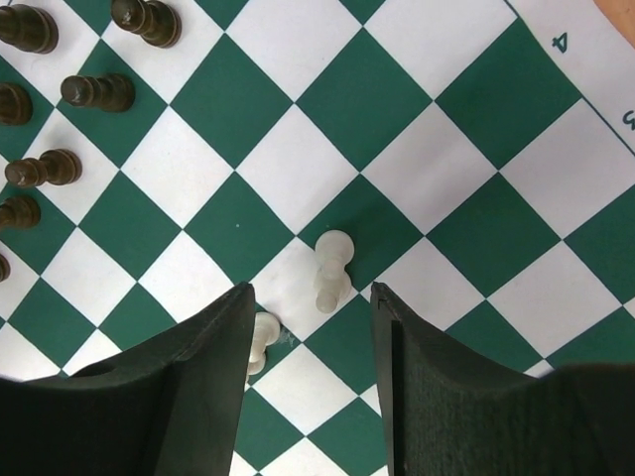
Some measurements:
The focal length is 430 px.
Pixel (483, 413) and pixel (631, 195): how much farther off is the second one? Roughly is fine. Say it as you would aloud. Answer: Four inches
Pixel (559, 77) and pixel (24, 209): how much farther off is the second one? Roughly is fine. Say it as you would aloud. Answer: Two inches
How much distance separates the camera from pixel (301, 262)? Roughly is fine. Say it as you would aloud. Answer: Seven inches
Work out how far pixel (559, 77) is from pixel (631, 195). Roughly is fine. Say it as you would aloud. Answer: Two inches
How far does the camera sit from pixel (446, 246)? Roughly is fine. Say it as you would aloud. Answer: Seven inches
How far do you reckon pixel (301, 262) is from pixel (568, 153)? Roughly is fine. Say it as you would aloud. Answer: Four inches
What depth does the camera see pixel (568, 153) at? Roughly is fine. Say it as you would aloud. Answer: Six inches
